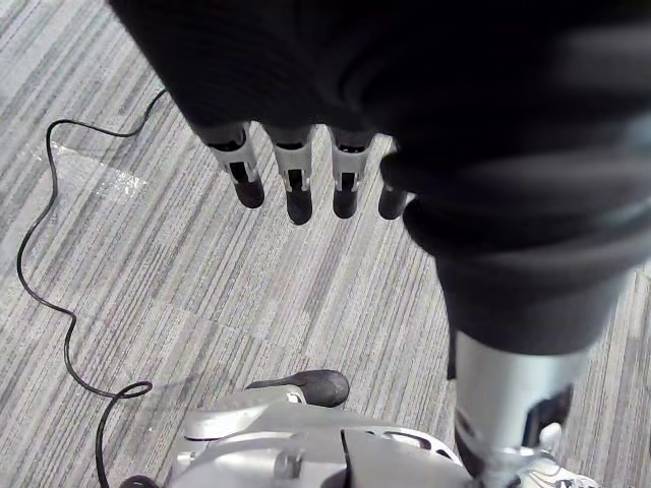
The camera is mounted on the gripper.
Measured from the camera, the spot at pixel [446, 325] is 62.0 cm away.
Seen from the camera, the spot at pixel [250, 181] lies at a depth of 15.7 cm.
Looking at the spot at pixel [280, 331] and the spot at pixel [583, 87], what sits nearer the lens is the spot at pixel [583, 87].
